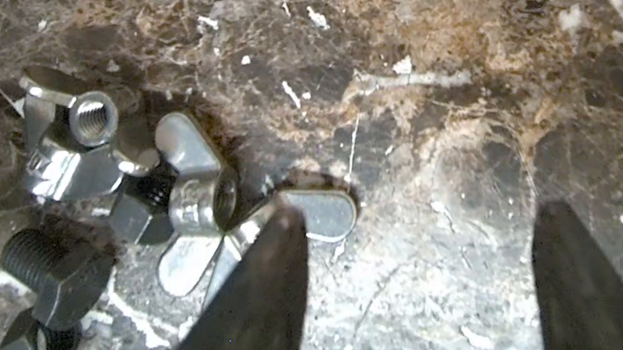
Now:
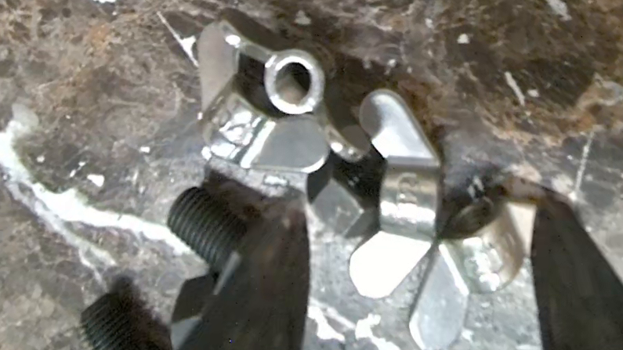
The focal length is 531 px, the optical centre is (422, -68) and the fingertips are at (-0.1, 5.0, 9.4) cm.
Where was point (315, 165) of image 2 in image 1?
[113, 187]
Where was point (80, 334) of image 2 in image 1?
out of view
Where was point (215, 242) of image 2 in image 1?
[37, 271]
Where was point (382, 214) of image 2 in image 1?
[173, 218]
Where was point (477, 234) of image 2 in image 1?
[247, 222]
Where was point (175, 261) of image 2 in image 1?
[19, 301]
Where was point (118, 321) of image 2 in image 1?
out of view
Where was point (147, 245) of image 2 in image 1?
out of view
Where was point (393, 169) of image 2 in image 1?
[182, 179]
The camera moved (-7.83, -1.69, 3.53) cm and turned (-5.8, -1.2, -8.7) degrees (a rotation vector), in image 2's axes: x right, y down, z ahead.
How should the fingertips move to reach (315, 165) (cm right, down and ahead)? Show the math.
In image 1: (113, 187)
Lens distortion: small
With the camera's turn undone = (113, 187) rotated by (5.8, 1.2, 8.7) degrees = (110, 76)
Disparity in x = 110 - 315 = -205 px
Pixels from centre = 110 - 422 = -312 px
Depth = (focal length * move right - pixels from centre * move ahead) / disparity = (531 * (-7.83) - (-312) * 3.53) / (-205) = (-4157.73 - (-1101.36)) / (-205) = -3056.37 / (-205) = 14.9 cm
Right of the camera: about -3.0 cm
Down from the camera: about 6.1 cm
From the fingertips = (right, down, depth) - fingertips = (-3.0, 6.1, 14.9) - (-0.1, 5.0, 9.4) = (-2.9, 1.1, 5.5) cm
Between the fingers? no
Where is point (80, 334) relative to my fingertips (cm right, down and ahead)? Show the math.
In image 1: out of view, so can't triangulate
Estimated depth: about 17.2 cm
Right of the camera: about -11.2 cm
Down from the camera: about 12.3 cm
From the fingertips = (right, down, depth) - fingertips = (-11.2, 12.3, 17.2) - (-0.1, 5.0, 9.4) = (-11.1, 7.3, 7.8) cm
Between the fingers? no
